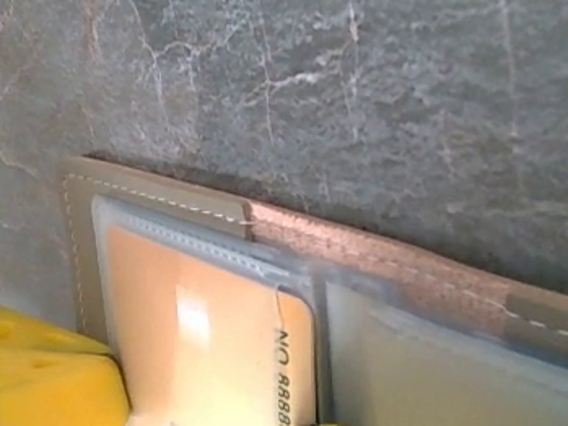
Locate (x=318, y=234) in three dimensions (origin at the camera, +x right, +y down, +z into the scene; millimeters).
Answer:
(5, 3, 90)

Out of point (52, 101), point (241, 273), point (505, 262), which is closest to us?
point (505, 262)

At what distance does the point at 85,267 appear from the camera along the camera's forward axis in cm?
14.4

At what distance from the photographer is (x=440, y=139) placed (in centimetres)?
7.3

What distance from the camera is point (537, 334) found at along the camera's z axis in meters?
0.069

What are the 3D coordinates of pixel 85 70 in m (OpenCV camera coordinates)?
(-0.038, -0.027, 0.124)

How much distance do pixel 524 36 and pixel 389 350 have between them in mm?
43

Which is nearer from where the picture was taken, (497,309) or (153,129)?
(497,309)

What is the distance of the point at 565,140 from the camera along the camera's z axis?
6.3 cm

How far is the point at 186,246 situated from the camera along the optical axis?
11.2cm

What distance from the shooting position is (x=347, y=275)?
8.7 cm

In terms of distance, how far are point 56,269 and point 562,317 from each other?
0.420 feet

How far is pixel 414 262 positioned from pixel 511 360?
0.054ft

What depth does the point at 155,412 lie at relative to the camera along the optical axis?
0.134 meters

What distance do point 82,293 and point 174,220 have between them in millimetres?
48

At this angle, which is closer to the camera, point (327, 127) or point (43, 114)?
point (327, 127)

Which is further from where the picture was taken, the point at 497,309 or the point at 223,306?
the point at 223,306

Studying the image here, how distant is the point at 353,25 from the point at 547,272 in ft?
0.121

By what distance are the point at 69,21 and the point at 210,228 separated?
2.00 inches

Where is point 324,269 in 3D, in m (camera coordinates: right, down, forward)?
(0.006, 0.008, 0.090)

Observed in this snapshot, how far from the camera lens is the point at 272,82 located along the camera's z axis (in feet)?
0.294

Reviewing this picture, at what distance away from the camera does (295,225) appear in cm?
9.3

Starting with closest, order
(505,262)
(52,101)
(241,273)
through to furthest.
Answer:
(505,262) < (241,273) < (52,101)
